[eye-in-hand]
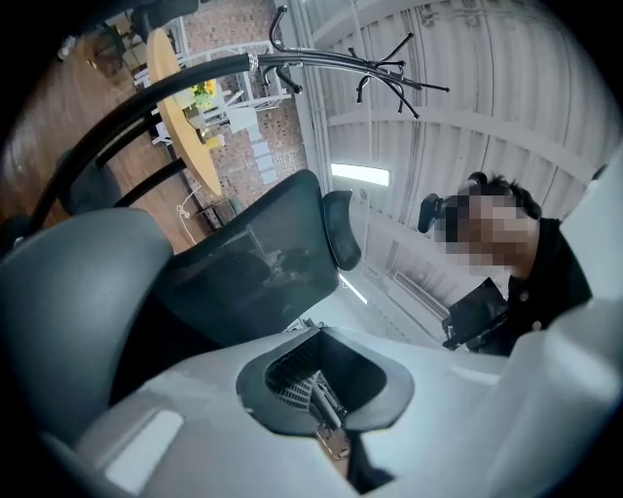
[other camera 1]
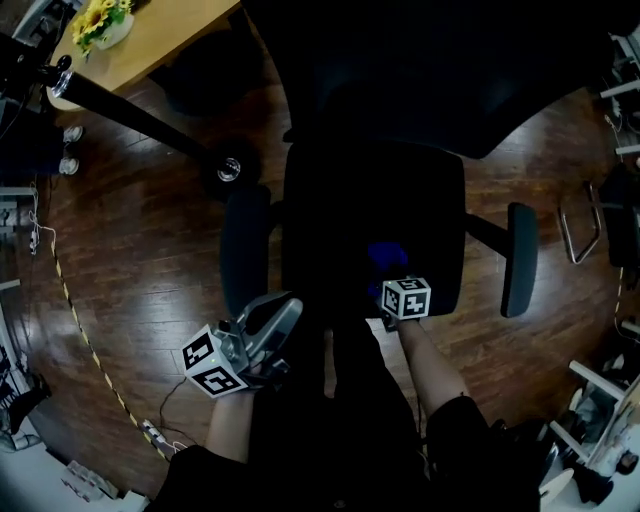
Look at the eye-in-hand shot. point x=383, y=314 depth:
3454 mm.
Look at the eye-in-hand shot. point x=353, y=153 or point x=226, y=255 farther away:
Point x=353, y=153.
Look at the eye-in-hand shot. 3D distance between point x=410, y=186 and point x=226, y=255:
2243 mm.
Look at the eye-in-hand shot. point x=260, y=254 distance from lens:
387 mm.
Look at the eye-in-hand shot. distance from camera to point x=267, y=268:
415 mm.
